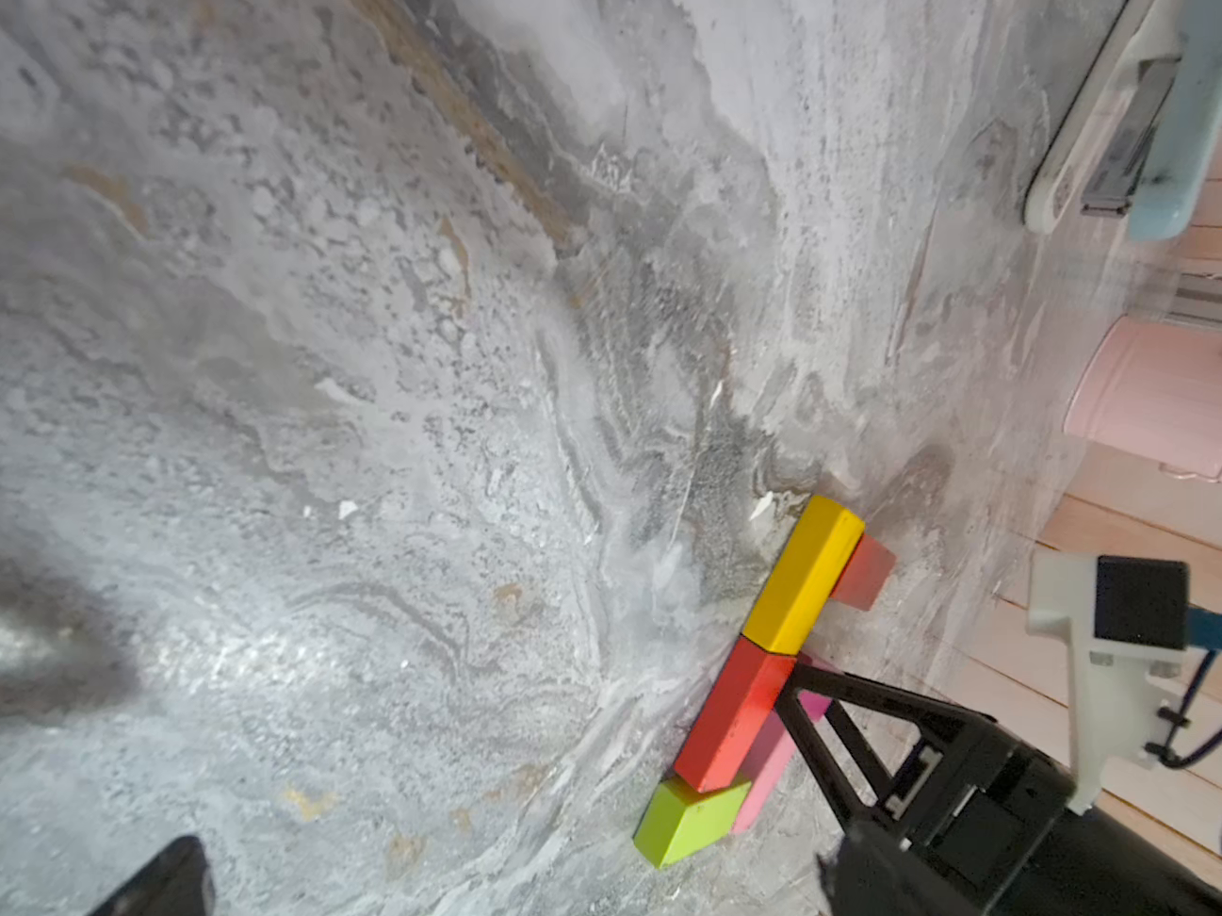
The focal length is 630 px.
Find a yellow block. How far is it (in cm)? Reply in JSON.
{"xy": [825, 535], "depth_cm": 23.9}
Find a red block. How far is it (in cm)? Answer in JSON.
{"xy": [757, 673], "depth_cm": 24.8}
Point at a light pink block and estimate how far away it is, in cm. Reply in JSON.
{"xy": [762, 767], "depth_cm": 29.4}
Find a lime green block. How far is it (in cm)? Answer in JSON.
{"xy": [687, 818], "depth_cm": 25.5}
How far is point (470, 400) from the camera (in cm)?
12.5
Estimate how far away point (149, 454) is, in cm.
9.2
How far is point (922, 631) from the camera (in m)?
0.48
